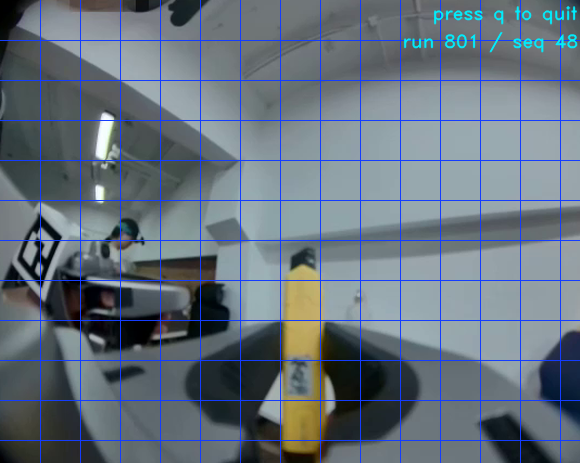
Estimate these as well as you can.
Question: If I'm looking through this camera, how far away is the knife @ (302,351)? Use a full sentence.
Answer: Judging by eye, the knife @ (302,351) is 9.8 centimetres from the camera.

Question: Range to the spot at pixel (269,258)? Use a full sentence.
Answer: The z-distance from the camera to the spot at pixel (269,258) is 121.5 centimetres.

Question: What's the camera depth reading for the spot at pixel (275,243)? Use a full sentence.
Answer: In this image, the depth of the spot at pixel (275,243) is roughly 114.8 centimetres.

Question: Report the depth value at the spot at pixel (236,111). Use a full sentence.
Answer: In this image, the depth of the spot at pixel (236,111) is roughly 127.8 centimetres.

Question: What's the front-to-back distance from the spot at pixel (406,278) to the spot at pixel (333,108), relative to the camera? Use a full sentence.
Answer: The offset in depth of the spot at pixel (333,108) relative to the spot at pixel (406,278) is 40.1 centimetres.

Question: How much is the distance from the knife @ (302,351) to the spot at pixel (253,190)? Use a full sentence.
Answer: The estimated distance from the spot at pixel (253,190) to the knife @ (302,351) is 121.9 centimetres.

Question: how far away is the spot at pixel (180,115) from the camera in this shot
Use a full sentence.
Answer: Relative to the camera, the spot at pixel (180,115) sits at a depth of 84.6 centimetres.

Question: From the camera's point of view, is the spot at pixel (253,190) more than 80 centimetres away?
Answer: yep

